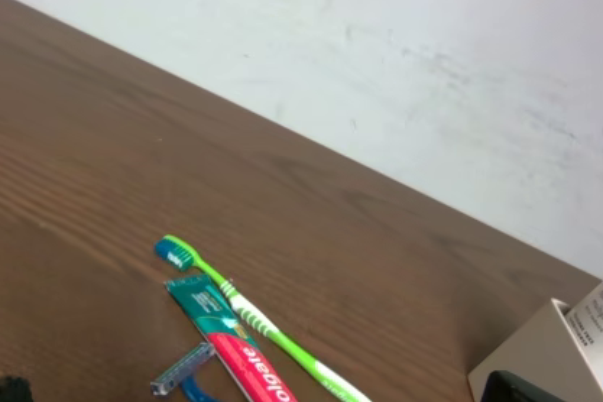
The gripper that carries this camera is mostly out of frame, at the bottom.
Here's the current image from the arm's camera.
end effector lateral offset to the toothbrush at (174, 247) (inches; use signs: + is left): 2
tool tip to the toothbrush at (174, 247) along axis (inches): 9
